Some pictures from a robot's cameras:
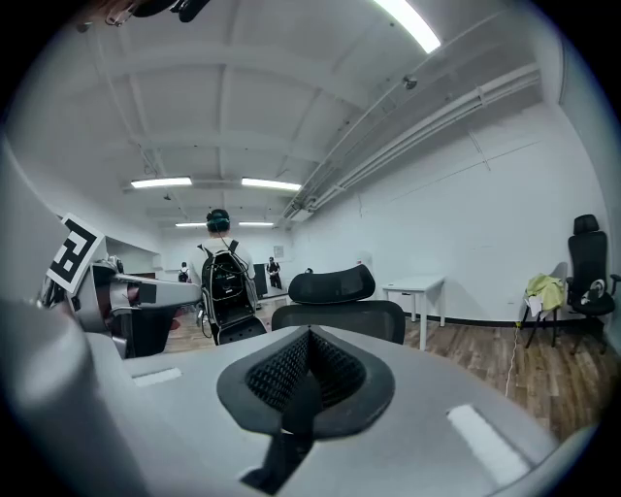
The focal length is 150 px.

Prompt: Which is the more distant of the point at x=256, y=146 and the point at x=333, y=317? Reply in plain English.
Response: The point at x=256, y=146 is the farther one.

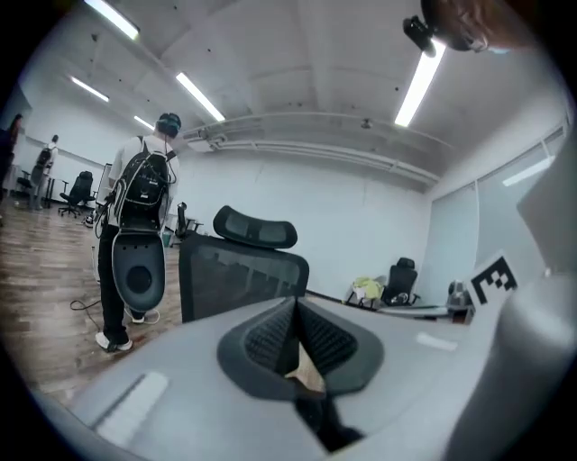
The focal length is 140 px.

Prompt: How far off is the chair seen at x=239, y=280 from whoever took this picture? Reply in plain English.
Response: Approximately 0.48 m.

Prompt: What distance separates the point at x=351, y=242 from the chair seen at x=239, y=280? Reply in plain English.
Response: Estimated: 2.42 m.

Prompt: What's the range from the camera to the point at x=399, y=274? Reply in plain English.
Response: About 2.08 m.

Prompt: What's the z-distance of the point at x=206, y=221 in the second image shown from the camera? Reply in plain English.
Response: Looks like 3.25 m.

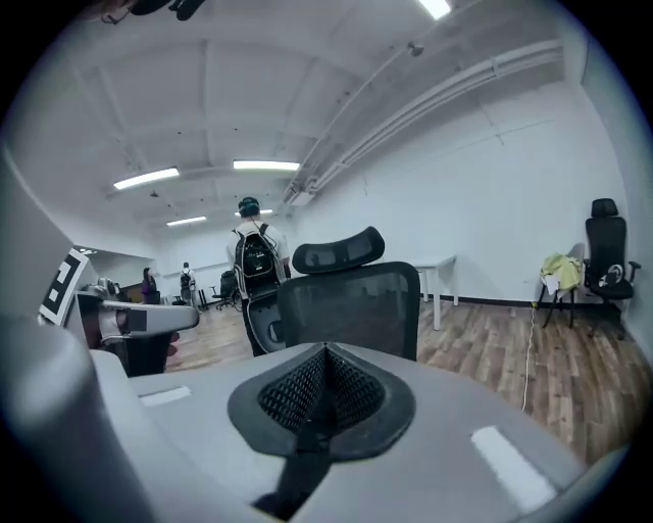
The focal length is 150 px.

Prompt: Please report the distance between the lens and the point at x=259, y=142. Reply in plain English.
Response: 2.60 m, roughly.

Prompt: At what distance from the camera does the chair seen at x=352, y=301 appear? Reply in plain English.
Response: I'd say 0.53 m.

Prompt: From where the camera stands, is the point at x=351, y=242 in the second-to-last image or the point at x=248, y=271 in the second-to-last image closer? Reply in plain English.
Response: Looks like the point at x=248, y=271 in the second-to-last image.

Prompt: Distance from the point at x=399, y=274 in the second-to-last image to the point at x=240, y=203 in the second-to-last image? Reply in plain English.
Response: Straight line: 3.69 m.

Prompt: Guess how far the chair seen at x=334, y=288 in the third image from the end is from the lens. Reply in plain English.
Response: It's roughly 0.61 m from the lens.

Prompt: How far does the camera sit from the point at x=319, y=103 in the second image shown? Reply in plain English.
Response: It's 2.16 m away.

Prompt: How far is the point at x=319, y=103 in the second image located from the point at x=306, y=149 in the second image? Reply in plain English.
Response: Around 1.07 m, point to point.

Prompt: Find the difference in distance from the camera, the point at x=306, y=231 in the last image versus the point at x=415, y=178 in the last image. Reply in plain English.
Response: Estimated 3.37 m.

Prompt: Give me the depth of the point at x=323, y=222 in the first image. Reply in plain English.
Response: That's 4.43 m.

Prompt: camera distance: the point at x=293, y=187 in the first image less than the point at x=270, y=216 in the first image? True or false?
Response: true

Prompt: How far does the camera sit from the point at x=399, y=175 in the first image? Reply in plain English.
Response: 2.27 m or so.

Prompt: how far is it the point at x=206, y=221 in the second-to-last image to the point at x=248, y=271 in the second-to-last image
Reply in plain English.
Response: Estimated: 3.46 m.

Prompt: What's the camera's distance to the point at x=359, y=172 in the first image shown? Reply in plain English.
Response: The camera is 2.53 m from the point at x=359, y=172 in the first image shown.

